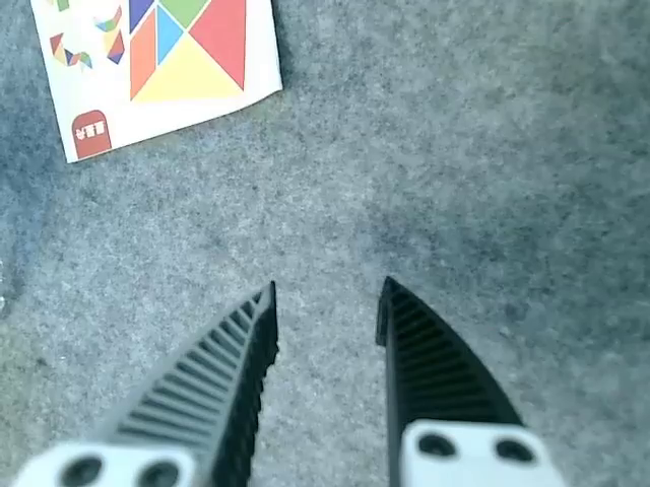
> How far does the camera sit from point (545,77)? Reply in plain English.
0.133 m.
> How far does the camera sit from point (51,115)? Reply in plain English.
0.183 m.
> How far does the camera sit from point (200,157)? Reply in plain English.
0.167 m.
> How far does the camera sit from point (559,437)? Reply in plain English.
0.141 m.
> How far does the camera sit from point (447,349)? Reply in plain English.
0.100 m.
> How far does the camera sit from point (47,405)? Reply in plain English.
0.200 m.
> What's the depth of point (457,462) in this frame? Reply in plain English.
Depth: 0.070 m.
